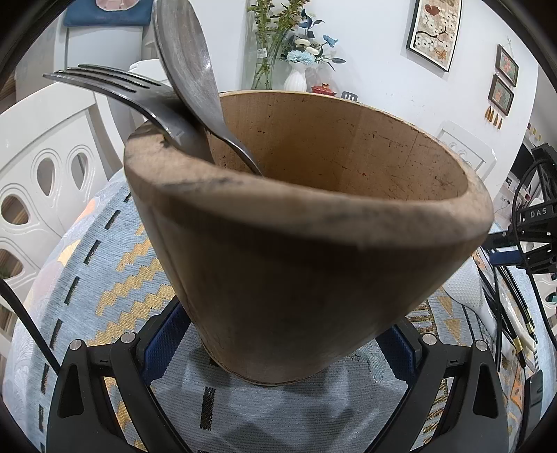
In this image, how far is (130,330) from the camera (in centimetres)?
10.4

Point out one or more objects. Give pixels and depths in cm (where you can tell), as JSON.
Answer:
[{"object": "metal spoon", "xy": [188, 59]}, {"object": "metal fork", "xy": [115, 87]}, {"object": "brown wooden holder", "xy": [306, 265], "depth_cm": 2.7}]

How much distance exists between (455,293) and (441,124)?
949 mm

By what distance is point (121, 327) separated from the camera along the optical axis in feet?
0.338

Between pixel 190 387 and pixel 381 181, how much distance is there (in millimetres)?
143

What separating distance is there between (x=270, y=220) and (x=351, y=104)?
80 mm

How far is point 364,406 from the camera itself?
0.297ft

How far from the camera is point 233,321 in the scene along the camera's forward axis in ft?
0.141

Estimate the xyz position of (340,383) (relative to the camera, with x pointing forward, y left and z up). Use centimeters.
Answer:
(10.2, -3.8, -9.2)

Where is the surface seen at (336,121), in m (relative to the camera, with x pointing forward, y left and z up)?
(0.081, -0.026, 0.048)

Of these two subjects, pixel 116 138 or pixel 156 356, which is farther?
pixel 116 138

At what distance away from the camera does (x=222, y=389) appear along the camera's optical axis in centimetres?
9.3

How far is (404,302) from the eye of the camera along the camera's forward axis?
1.45 inches

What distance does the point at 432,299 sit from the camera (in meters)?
0.153

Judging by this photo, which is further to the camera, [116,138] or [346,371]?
[116,138]

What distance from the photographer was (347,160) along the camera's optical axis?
8.9 cm

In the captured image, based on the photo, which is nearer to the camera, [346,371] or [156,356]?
[156,356]

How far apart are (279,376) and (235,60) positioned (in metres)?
0.868
